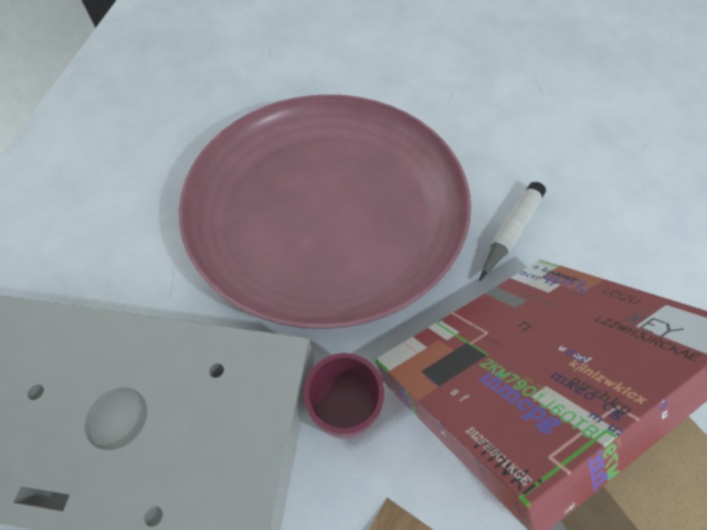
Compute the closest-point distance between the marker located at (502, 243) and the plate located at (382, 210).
2.4cm.
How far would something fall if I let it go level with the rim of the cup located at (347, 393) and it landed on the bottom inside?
3.2cm.
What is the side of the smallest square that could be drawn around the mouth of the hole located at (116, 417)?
3.5cm.
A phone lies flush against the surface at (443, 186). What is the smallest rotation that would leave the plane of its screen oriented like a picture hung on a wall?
57°.
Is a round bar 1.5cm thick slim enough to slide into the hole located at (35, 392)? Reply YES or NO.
NO.
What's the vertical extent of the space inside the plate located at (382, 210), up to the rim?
2.4cm.
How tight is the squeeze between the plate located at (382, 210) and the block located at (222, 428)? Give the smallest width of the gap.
1.2cm.
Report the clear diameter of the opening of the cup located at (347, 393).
4.2cm.
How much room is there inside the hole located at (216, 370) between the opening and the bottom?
1.6cm.
